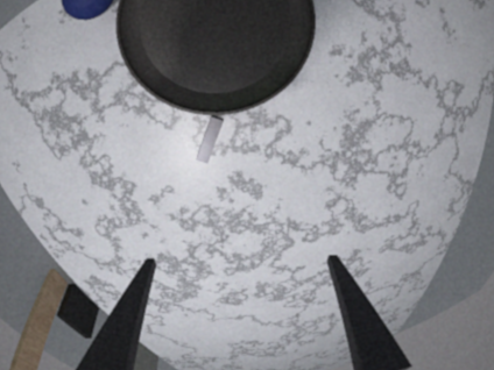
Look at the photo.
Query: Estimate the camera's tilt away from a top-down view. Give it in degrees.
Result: 33
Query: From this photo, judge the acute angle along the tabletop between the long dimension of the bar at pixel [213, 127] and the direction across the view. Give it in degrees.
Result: 68
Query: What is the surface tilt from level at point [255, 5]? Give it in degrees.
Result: 0
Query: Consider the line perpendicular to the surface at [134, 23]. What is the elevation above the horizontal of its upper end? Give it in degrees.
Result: 66
